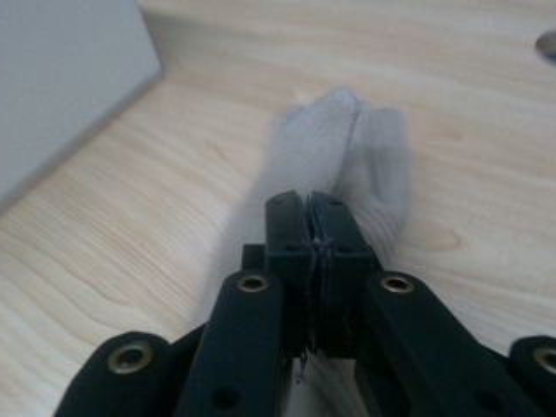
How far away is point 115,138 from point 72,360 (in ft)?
0.432

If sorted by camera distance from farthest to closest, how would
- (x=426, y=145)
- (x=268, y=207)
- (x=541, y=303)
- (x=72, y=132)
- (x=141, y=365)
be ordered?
1. (x=72, y=132)
2. (x=426, y=145)
3. (x=541, y=303)
4. (x=268, y=207)
5. (x=141, y=365)

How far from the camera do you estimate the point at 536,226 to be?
0.162 meters

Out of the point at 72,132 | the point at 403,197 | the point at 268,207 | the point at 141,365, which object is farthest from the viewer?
the point at 72,132

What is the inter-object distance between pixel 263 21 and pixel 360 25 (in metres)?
0.075

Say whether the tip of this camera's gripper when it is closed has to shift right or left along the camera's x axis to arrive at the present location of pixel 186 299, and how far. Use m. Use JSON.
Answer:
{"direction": "left", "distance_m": 0.043}

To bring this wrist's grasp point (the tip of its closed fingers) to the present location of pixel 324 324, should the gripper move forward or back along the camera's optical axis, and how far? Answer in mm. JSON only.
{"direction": "back", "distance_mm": 32}

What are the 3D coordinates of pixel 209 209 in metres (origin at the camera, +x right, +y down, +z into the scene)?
(-0.034, 0.000, 0.186)

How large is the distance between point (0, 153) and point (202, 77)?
0.129 metres

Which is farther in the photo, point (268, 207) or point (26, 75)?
point (26, 75)

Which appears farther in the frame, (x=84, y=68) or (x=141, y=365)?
(x=84, y=68)

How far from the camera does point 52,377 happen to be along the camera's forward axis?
5.63 inches

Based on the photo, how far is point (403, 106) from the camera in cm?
21.7

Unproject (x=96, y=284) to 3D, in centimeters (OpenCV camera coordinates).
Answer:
(-8.2, 3.4, 16.6)

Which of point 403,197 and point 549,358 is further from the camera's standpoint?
point 403,197

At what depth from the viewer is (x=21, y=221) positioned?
0.192m

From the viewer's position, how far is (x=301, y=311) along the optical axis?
0.082 metres

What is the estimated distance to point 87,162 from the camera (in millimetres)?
215

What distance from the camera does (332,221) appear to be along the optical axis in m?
0.091

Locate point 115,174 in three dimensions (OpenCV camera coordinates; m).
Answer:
(-0.091, -0.019, 0.207)

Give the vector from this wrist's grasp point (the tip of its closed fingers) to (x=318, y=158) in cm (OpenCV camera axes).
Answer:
(1.3, -2.8, 5.2)

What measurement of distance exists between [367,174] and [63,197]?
16.0 cm

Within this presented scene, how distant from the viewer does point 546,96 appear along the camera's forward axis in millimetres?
211

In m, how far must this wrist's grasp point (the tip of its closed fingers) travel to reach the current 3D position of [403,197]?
0.078

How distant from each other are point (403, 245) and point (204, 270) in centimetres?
8.7

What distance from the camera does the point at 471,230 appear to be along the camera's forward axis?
0.165 m

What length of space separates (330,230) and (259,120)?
0.148 metres
